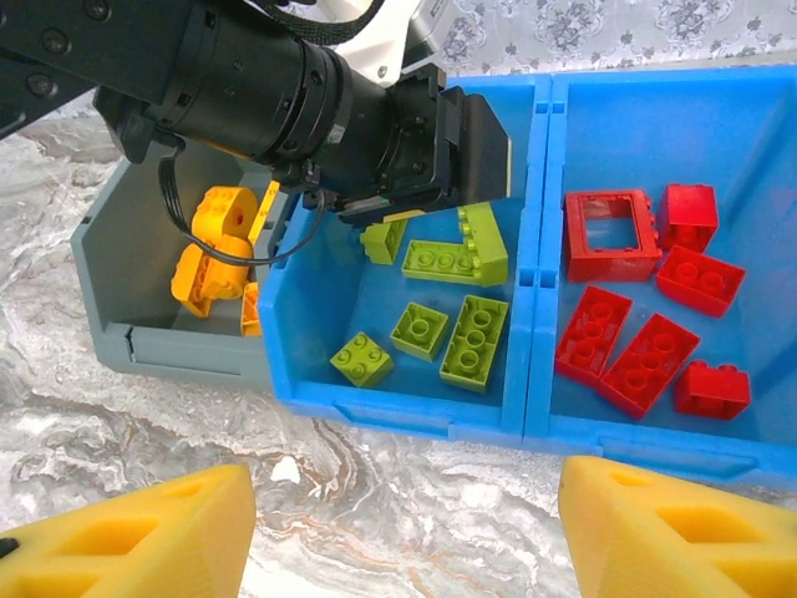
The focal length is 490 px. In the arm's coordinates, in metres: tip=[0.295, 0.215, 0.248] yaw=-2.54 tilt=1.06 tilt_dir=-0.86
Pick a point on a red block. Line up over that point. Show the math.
Red block: at (631, 385)
Where the gripper would land: (486, 581)
Gap right in the picture: about 0.104 m
Gap up in the picture: about 0.103 m
Picture right, in the arm's axes = (cos(yaw), sin(yaw)) = (cos(-2.54), sin(-2.54)) = (-0.824, -0.566)
Picture up, in the arm's axes = (-sin(yaw), cos(yaw)) = (0.566, -0.824)
Move = gap right * picture right + gap up * picture up = 0.104 * (-0.824, -0.566) + 0.103 * (0.566, -0.824) = (-0.027, -0.144) m
New position = tip + move = (0.295, 0.215) + (-0.027, -0.144) = (0.268, 0.071) m
Length of the move = sqrt((-0.027)^2 + (-0.144)^2) = 0.147 m
Lined up already (within 0.02 m)? 0.147 >= 0.02, so no
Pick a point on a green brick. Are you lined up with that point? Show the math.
Green brick: at (468, 358)
Where the gripper would land: (486, 581)
Gap right in the picture: about 0.004 m
Gap up in the picture: about 0.133 m
Picture right, in the arm's axes = (cos(yaw), sin(yaw)) = (cos(-2.54), sin(-2.54)) = (-0.824, -0.566)
Picture up, in the arm's axes = (-sin(yaw), cos(yaw)) = (0.566, -0.824)
Move = gap right * picture right + gap up * picture up = 0.004 * (-0.824, -0.566) + 0.133 * (0.566, -0.824) = (0.072, -0.112) m
New position = tip + move = (0.295, 0.215) + (0.072, -0.112) = (0.367, 0.103) m
Length of the move = sqrt(0.072^2 + (-0.112)^2) = 0.133 m
Lined up (within 0.02 m)? 0.133 >= 0.02, so no
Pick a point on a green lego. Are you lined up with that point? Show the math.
Green lego: at (364, 361)
Where the gripper would land: (486, 581)
Gap right in the picture: about -0.068 m
Gap up in the picture: about 0.135 m
Picture right, in the arm's axes = (cos(yaw), sin(yaw)) = (cos(-2.54), sin(-2.54)) = (-0.824, -0.566)
Picture up, in the arm's axes = (-sin(yaw), cos(yaw)) = (0.566, -0.824)
Move = gap right * picture right + gap up * picture up = -0.068 * (-0.824, -0.566) + 0.135 * (0.566, -0.824) = (0.132, -0.073) m
New position = tip + move = (0.295, 0.215) + (0.132, -0.073) = (0.427, 0.142) m
Length of the move = sqrt(0.132^2 + (-0.073)^2) = 0.151 m
Lined up (within 0.02 m)? 0.151 >= 0.02, so no
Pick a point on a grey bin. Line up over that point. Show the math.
Grey bin: at (128, 246)
Where the gripper would land: (486, 581)
Gap right in the picture: about -0.234 m
Gap up in the picture: about 0.219 m
Picture right, in the arm's axes = (cos(yaw), sin(yaw)) = (cos(-2.54), sin(-2.54)) = (-0.824, -0.566)
Picture up, in the arm's axes = (-sin(yaw), cos(yaw)) = (0.566, -0.824)
Move = gap right * picture right + gap up * picture up = -0.234 * (-0.824, -0.566) + 0.219 * (0.566, -0.824) = (0.317, -0.048) m
New position = tip + move = (0.295, 0.215) + (0.317, -0.048) = (0.612, 0.167) m
Length of the move = sqrt(0.317^2 + (-0.048)^2) = 0.321 m
Lined up already (within 0.02 m)? 0.321 >= 0.02, so no
